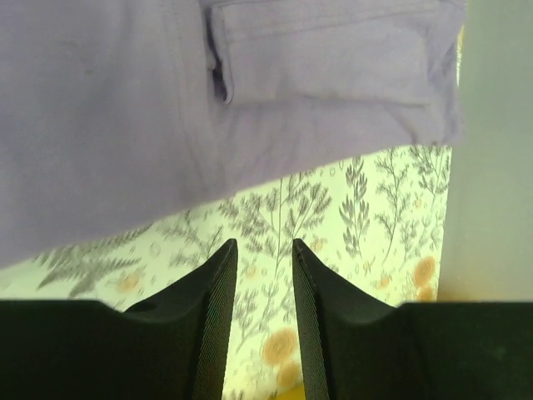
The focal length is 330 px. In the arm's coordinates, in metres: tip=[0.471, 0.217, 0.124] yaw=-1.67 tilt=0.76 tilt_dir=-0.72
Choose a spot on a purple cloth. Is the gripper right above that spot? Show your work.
Purple cloth: at (121, 137)
Where the gripper would land: (197, 196)
Gap right in the image ≈ -0.046 m
Gap up in the image ≈ 0.043 m
Image right, in the arm's axes = (cos(yaw), sin(yaw)) = (cos(-1.67), sin(-1.67)) = (-0.099, -0.995)
Image up, in the arm's axes = (-sin(yaw), cos(yaw)) = (0.995, -0.099)
Move = gap right * image right + gap up * image up = -0.046 * (-0.099, -0.995) + 0.043 * (0.995, -0.099) = (0.047, 0.042) m
New position = tip + move = (0.471, 0.217) + (0.047, 0.042) = (0.518, 0.259) m
Distance to move = sqrt(0.047^2 + 0.042^2) = 0.063 m
Lined up (within 0.02 m)? 0.063 >= 0.02, so no
